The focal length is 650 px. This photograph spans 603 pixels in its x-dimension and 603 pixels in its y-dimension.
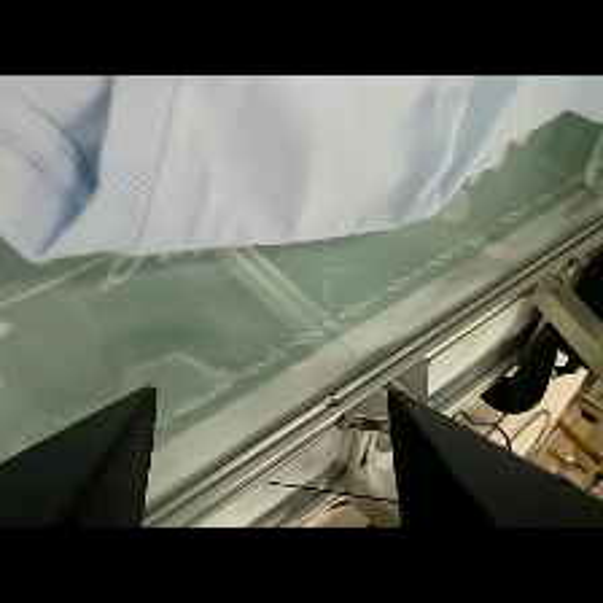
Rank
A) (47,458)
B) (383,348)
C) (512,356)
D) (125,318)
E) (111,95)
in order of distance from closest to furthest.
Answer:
1. (47,458)
2. (111,95)
3. (125,318)
4. (383,348)
5. (512,356)

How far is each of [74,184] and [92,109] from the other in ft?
0.080

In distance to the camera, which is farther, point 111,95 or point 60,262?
point 60,262

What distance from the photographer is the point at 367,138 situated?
283 millimetres

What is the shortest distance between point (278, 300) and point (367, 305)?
0.272ft

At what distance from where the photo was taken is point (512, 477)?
8.3 centimetres

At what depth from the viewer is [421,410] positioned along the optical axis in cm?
10.7

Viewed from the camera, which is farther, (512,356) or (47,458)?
(512,356)

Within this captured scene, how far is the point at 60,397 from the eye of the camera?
0.863ft

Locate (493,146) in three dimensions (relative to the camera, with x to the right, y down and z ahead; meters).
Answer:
(0.117, -0.091, 0.356)

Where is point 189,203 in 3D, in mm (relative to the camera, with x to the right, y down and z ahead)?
(-33, -40, 238)

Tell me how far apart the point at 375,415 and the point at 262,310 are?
0.192 metres

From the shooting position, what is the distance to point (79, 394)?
0.886 ft

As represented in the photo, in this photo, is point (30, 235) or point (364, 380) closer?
point (30, 235)

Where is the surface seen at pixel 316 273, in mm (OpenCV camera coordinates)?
(18, -20, 333)

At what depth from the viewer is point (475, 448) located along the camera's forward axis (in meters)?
0.092

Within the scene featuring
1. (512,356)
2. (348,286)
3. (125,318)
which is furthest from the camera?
(512,356)

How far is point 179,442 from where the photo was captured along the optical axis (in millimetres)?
345

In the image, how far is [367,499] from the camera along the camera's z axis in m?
0.556

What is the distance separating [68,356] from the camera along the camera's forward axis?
0.252 m

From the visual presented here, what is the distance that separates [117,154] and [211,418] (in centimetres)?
18.0

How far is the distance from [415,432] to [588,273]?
507mm

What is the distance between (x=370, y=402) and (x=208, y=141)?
0.288 m
